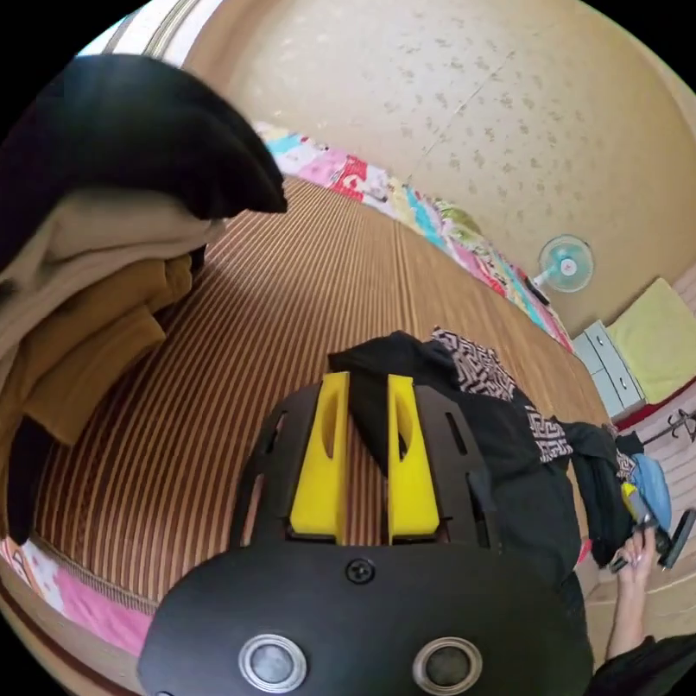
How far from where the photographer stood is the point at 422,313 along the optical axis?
1.313ft

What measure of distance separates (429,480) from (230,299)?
26.1 cm

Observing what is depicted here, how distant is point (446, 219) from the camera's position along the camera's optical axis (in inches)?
40.76

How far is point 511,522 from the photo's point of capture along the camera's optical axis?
208 mm

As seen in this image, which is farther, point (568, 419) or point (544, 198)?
point (544, 198)

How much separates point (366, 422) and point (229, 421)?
116 mm

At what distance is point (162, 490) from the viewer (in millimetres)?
124

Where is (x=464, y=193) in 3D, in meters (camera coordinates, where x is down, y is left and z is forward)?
(-0.897, -0.624, 1.148)

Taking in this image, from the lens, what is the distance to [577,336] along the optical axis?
5.512 feet

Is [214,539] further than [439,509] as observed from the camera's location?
Yes

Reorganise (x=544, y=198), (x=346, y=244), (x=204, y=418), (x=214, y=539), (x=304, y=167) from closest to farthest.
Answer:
(x=214, y=539) < (x=204, y=418) < (x=346, y=244) < (x=304, y=167) < (x=544, y=198)

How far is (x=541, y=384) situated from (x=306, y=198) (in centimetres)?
74.4

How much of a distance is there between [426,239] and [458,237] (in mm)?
419

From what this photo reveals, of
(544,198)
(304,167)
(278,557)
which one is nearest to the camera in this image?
(278,557)

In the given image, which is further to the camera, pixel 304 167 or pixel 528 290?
pixel 528 290

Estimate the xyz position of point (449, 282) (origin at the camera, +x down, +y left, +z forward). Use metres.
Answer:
(-0.167, -0.246, 0.565)

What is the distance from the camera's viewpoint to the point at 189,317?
0.219 m

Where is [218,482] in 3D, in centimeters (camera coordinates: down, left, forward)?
(9.1, 9.5, 14.3)

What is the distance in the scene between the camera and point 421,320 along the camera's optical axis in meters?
0.383

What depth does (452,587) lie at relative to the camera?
0.108 feet

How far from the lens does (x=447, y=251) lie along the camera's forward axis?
73.7 cm

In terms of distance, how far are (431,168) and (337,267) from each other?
121.0 centimetres

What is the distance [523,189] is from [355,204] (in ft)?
3.909
